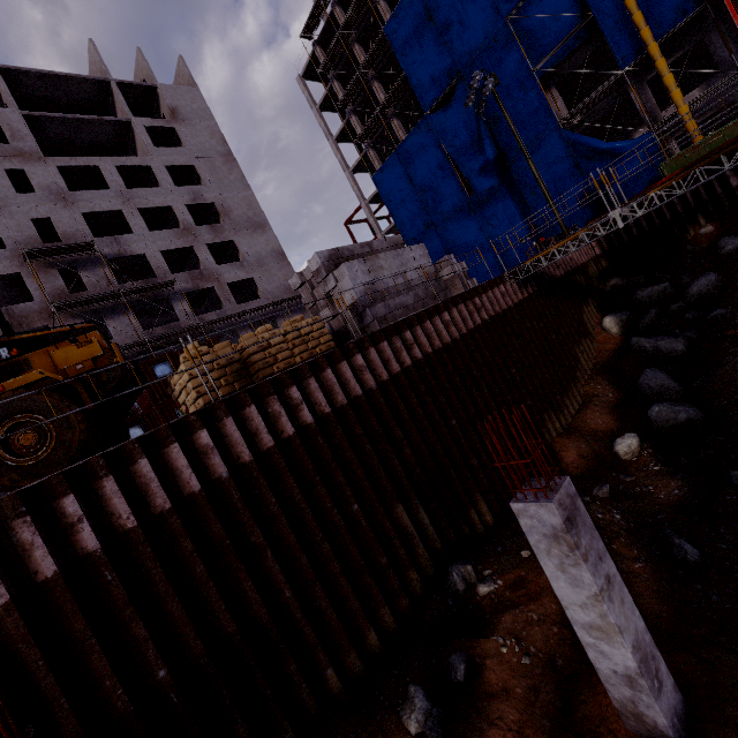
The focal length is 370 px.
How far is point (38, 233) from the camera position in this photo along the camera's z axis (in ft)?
94.6

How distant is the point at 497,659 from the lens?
6148 millimetres

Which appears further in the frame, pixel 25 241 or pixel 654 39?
pixel 25 241

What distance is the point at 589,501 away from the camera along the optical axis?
364 inches

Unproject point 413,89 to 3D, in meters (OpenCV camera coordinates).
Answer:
(3.80, -23.94, 31.59)

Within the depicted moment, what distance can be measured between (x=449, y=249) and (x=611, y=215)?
24100 millimetres

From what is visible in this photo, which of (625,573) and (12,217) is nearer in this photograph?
(625,573)

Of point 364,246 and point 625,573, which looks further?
point 364,246

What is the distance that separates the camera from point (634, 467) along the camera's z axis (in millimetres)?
10734

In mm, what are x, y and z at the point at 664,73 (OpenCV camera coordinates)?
(16708, -16708, 20844)

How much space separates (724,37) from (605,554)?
29338mm

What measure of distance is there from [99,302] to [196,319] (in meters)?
6.62

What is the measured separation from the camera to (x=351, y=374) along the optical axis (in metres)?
8.84

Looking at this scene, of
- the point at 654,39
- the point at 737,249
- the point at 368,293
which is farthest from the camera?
the point at 654,39

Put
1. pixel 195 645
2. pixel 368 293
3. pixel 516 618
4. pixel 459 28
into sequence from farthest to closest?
1. pixel 459 28
2. pixel 368 293
3. pixel 516 618
4. pixel 195 645

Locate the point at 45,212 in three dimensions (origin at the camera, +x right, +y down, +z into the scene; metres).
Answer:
(-23.59, -11.39, 26.91)

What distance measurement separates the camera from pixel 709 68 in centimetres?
2400

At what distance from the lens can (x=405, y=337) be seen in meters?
10.4

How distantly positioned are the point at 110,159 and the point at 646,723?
42266 mm

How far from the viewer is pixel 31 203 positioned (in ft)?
87.2

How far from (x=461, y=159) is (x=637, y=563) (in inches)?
1246

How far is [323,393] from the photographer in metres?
8.28

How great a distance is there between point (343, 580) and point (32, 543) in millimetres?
4964
